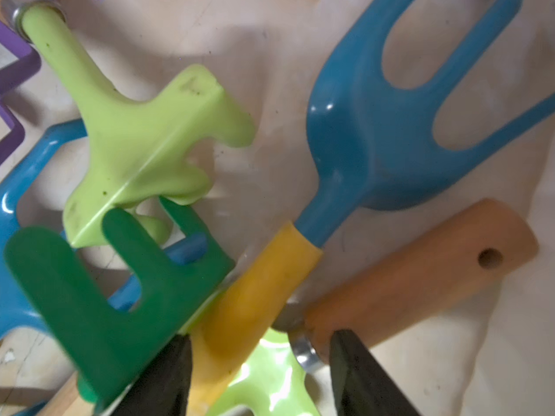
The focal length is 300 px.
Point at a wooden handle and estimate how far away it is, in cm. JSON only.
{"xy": [484, 242], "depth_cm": 9.6}
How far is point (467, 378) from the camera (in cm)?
11.9
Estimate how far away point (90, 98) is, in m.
0.100
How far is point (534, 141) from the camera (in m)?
0.112
